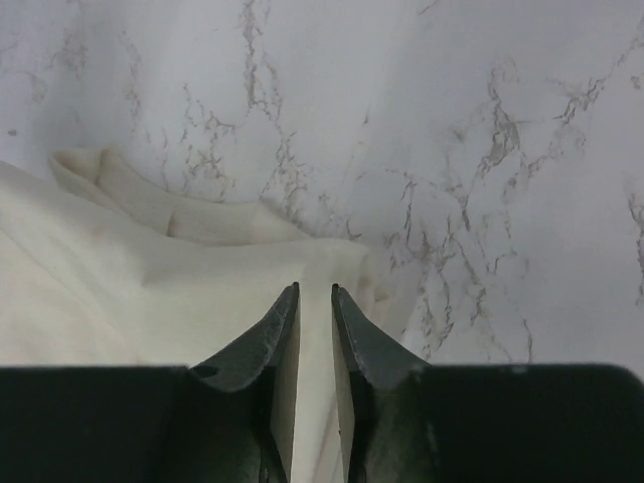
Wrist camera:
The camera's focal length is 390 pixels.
The photo places the surface at column 115, row 242 at a depth of 9.7 inches.
The depth at the surface at column 309, row 102 is 9.1 inches.
Relative to the camera, the surface at column 407, row 320 sits at a depth of 8.0 inches.
The camera's distance to the surface at column 152, row 150 is greater than its distance to the surface at column 555, row 27 by 3.4 inches.
